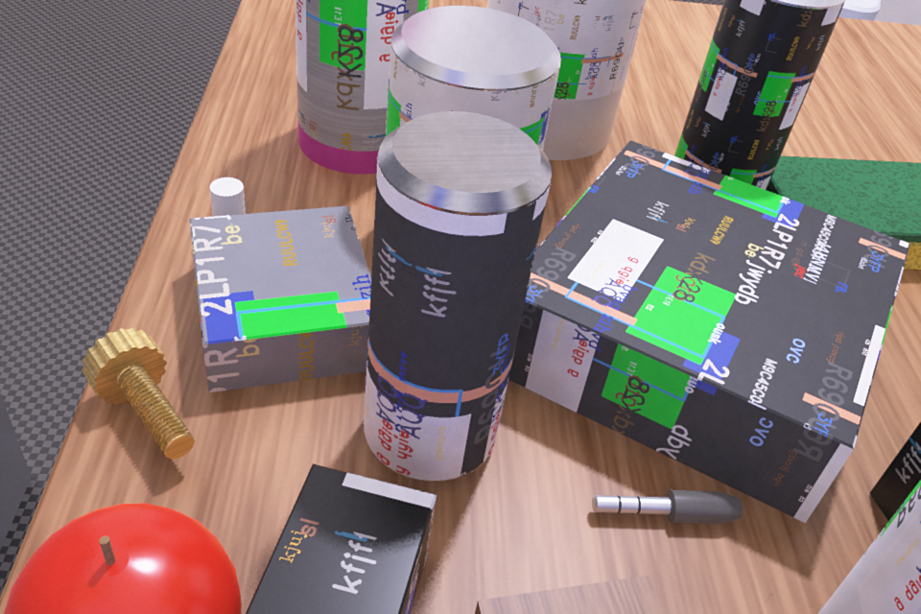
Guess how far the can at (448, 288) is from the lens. 26.2 centimetres
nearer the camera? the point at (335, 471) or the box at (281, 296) The point at (335, 471)
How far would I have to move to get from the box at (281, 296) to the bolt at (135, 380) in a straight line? 6.6 centimetres
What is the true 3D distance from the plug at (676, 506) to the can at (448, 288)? 13.1 centimetres
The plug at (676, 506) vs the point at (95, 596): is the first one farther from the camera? Yes
